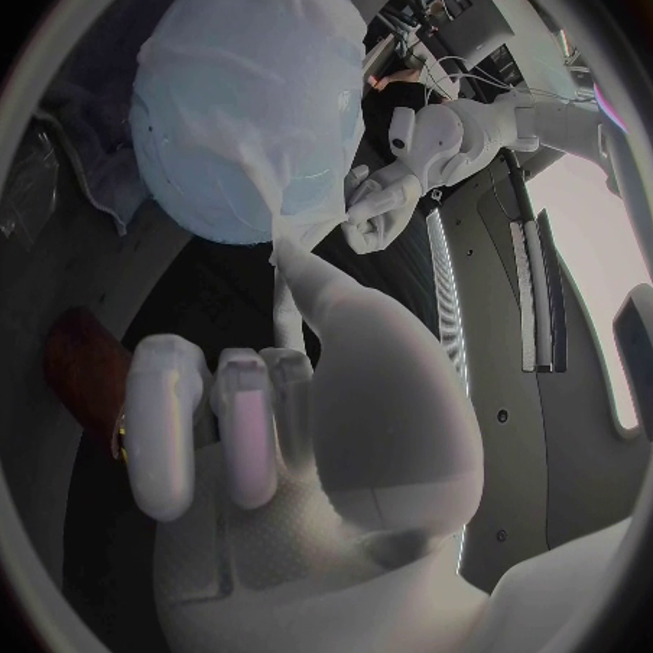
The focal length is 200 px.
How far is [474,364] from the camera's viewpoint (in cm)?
114.0

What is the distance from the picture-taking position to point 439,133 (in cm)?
18.7

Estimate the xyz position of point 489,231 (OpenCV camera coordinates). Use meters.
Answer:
(1.529, -0.715, 1.384)

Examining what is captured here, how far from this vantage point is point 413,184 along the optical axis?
216mm

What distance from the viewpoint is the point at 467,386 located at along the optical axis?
1.12 metres

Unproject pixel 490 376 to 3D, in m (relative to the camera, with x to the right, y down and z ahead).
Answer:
(1.085, 0.258, 1.008)

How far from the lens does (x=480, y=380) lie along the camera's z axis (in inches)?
41.71

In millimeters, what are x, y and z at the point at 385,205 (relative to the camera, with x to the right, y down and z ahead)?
(69, -114, 208)

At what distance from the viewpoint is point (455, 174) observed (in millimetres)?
222

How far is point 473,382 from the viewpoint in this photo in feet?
3.61

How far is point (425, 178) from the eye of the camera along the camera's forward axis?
0.737 ft

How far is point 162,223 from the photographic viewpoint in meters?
0.20
